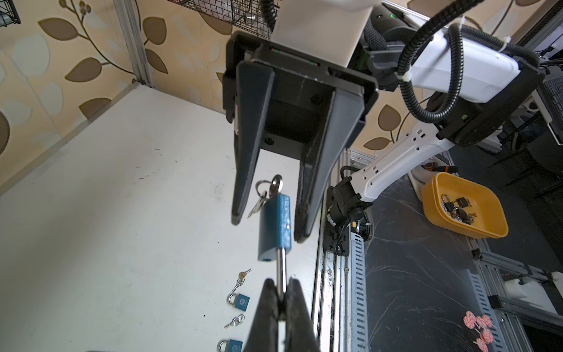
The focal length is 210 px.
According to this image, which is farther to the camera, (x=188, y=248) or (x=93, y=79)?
(x=93, y=79)

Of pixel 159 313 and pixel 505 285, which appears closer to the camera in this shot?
pixel 159 313

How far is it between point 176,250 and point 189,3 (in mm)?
522

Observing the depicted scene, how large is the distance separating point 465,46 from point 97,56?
84.4cm

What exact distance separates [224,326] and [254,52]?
1.498ft

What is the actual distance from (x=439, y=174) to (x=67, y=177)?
3.464 ft

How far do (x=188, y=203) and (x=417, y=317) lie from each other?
0.622 meters

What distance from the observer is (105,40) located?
60.6cm

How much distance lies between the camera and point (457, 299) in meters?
0.554

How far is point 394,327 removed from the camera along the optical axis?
47.8 centimetres

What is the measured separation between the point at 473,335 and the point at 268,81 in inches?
29.38

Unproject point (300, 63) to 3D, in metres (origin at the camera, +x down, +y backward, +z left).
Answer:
(-0.065, -0.127, -0.012)

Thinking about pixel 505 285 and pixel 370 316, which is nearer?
pixel 370 316

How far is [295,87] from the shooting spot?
12.6cm

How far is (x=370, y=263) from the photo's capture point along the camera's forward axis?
555 mm

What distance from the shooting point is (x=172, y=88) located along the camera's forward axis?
0.805 metres

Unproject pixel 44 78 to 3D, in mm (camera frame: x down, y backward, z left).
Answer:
(-215, -489, 556)

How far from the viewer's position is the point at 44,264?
0.400 m

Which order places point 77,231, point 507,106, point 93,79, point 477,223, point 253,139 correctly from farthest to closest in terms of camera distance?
1. point 477,223
2. point 93,79
3. point 77,231
4. point 507,106
5. point 253,139

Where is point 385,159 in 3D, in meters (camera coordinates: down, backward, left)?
(-0.033, -0.437, -0.221)

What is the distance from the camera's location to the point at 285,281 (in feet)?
0.284

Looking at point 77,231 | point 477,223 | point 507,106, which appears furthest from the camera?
point 477,223

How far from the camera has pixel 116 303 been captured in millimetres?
393
